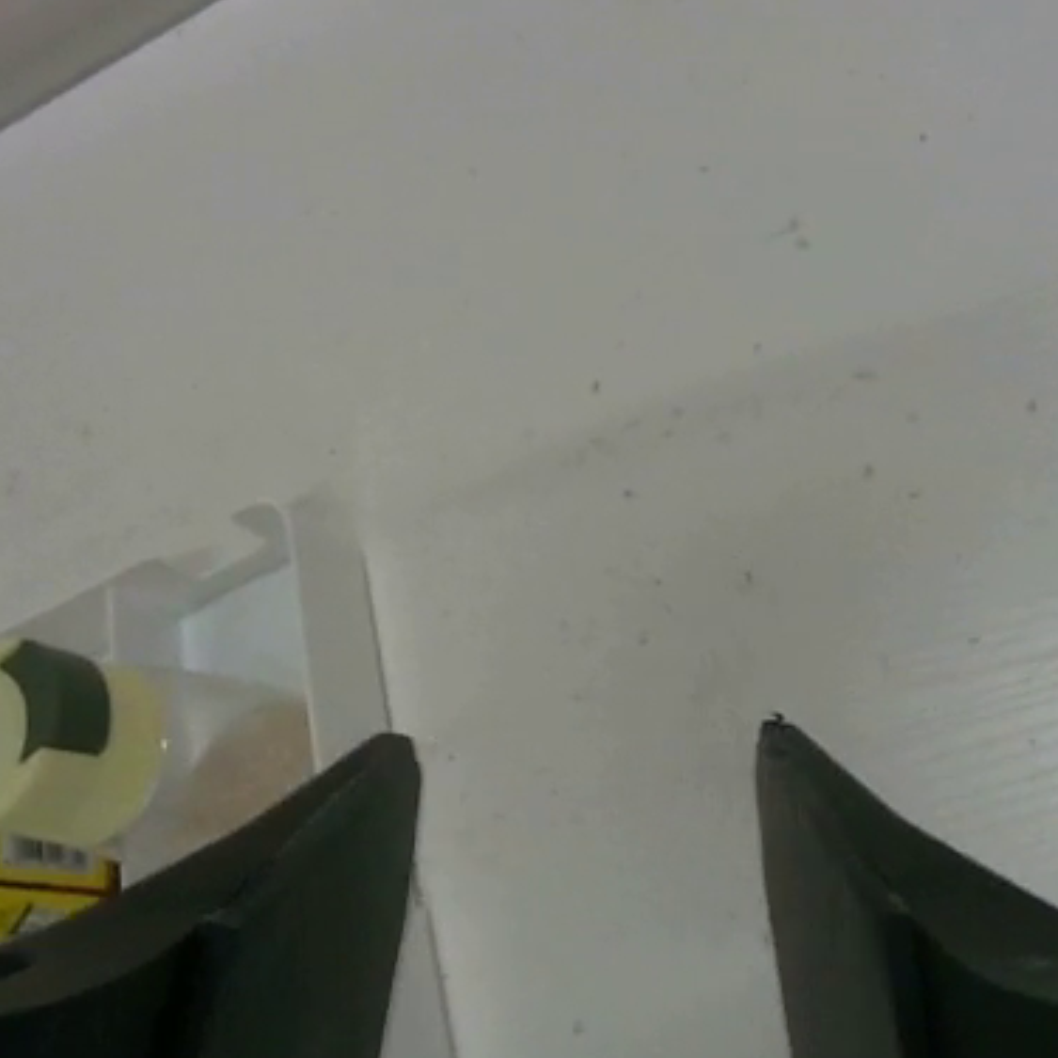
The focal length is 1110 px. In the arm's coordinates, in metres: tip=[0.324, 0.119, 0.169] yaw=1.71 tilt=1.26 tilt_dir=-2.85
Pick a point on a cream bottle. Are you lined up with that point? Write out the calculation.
Cream bottle: pixel (40, 737)
Spot straight below the gripper: (872, 876)
Gap right in the image ≈ -0.161 m
Gap up in the image ≈ 0.029 m
Image right, in the arm's axes = (cos(yaw), sin(yaw)) = (cos(1.71), sin(1.71)) = (-0.139, 0.990)
Image up, in the arm's axes = (-sin(yaw), cos(yaw)) = (-0.990, -0.139)
Move = gap right · image right + gap up · image up = -0.161 · (-0.139, 0.990) + 0.029 · (-0.990, -0.139) = (-0.006, -0.163) m
Goal = tip + move = (0.324, 0.119) + (-0.006, -0.163) = (0.318, -0.044) m
Distance to move = √((-0.006)² + (-0.163)²) = 0.163 m
Lined up (within 0.02 m)? 0.163 ≥ 0.02, so no
